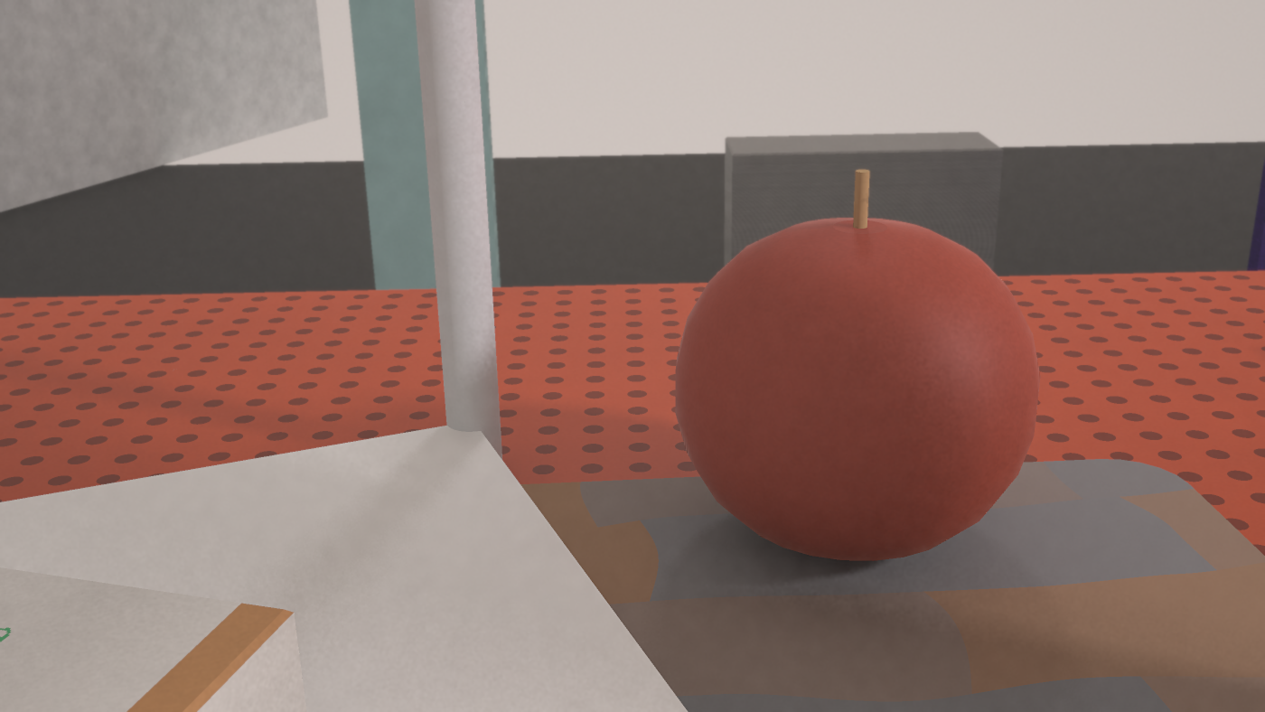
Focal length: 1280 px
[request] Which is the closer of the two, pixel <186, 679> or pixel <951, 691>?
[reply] pixel <186, 679>
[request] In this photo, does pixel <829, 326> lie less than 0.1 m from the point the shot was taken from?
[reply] nope
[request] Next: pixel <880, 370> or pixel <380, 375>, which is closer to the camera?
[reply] pixel <880, 370>
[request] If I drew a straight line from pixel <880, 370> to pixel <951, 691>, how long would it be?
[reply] 0.052 m
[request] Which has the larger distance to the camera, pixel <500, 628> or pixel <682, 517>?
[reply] pixel <682, 517>
